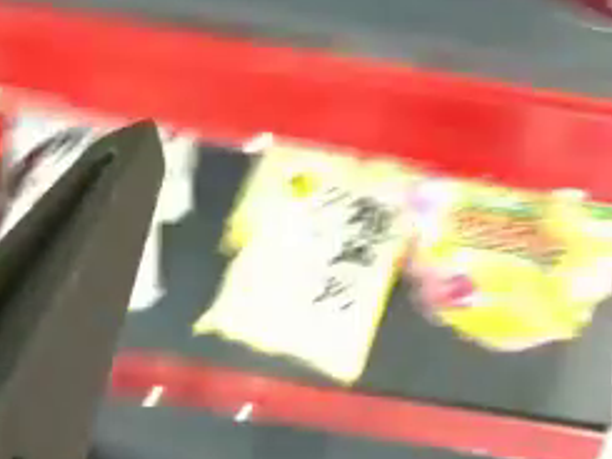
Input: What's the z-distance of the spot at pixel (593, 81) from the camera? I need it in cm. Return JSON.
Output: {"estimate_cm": 26.2}
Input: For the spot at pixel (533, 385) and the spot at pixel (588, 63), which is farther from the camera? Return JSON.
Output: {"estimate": "spot at pixel (533, 385)"}
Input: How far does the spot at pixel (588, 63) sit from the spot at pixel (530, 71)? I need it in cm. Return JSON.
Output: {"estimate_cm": 2.0}
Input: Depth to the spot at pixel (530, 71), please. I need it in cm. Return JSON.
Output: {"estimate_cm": 26.6}
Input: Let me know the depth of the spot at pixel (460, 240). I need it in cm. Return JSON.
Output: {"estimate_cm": 57.3}
